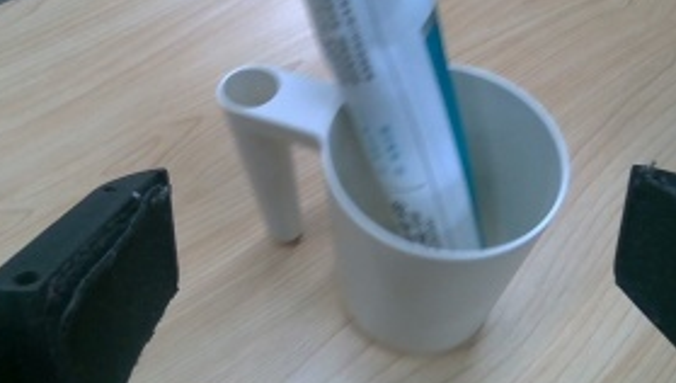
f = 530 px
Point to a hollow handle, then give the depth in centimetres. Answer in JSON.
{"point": [267, 144], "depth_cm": 19.6}
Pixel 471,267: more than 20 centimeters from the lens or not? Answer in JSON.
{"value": false}
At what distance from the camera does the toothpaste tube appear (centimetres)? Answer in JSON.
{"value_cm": 14.4}
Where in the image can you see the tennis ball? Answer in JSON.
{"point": null}
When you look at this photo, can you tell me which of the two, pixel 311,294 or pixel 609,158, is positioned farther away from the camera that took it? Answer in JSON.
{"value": "pixel 609,158"}
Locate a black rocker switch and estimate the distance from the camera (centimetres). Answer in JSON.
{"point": null, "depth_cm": null}
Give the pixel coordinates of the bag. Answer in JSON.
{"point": null}
